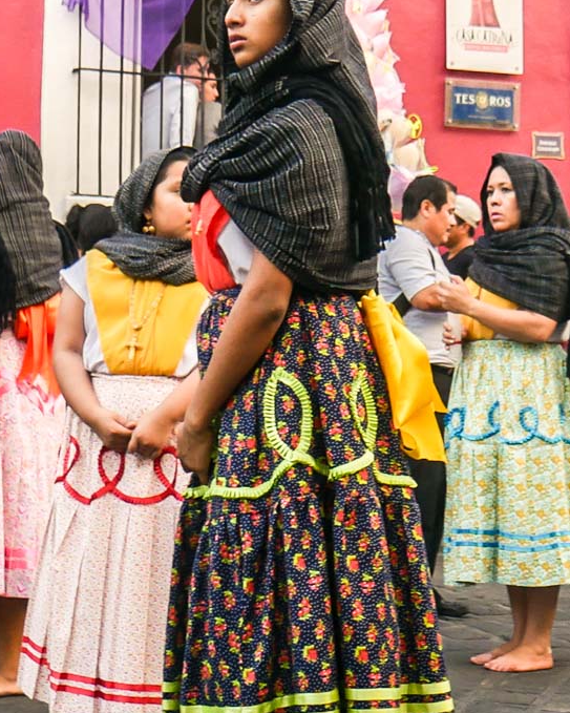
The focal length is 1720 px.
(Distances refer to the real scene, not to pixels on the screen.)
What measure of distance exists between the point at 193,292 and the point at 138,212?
0.96 ft

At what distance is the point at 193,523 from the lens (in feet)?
12.0

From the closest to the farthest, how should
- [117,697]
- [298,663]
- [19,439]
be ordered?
[298,663] → [117,697] → [19,439]

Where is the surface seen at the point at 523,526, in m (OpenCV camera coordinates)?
(0.91, 0.65, 6.57)

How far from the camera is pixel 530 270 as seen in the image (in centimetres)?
658

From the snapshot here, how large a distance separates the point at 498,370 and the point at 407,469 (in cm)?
308

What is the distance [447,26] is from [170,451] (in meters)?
7.59

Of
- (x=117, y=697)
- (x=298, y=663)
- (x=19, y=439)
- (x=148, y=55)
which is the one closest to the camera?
(x=298, y=663)

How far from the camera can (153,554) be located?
4.81 meters

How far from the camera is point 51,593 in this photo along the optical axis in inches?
193

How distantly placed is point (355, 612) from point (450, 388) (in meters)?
4.28

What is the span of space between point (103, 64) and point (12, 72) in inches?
23.5

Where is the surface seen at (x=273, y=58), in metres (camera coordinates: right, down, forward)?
(-0.02, -0.62, 3.58)

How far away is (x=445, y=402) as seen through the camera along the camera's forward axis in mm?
8096

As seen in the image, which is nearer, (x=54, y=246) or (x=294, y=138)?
(x=294, y=138)

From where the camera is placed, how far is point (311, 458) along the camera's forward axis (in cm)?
353

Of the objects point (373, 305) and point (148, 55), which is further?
point (148, 55)

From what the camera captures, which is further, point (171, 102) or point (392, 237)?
point (171, 102)

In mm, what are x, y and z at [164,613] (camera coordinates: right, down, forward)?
(-335, 713, 4783)

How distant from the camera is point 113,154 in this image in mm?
11102

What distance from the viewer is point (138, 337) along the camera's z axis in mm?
4951

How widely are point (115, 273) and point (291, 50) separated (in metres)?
1.56

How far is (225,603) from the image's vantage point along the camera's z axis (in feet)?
11.5
